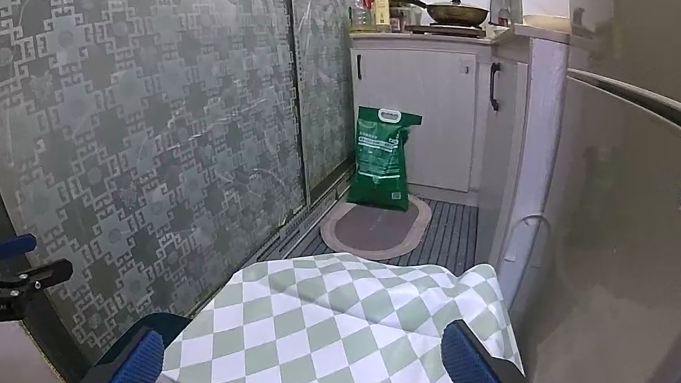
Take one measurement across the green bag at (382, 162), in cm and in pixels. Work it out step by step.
Physical span ~ 41.8 cm
Edges: (376, 205), (390, 109)
Apparent span = sqrt((390 - 376)**2 + (205 - 109)**2) = 97 px
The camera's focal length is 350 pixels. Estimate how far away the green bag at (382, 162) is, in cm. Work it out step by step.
Depth = focal length * physical span / apparent span = 350 * 41.8 / 97 = 150.8 cm
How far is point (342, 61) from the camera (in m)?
1.42
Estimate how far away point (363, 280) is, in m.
0.36
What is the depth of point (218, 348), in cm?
29.8
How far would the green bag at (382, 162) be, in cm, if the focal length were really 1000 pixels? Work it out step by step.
Depth = focal length * physical span / apparent span = 1000 * 41.8 / 97 = 430.9 cm
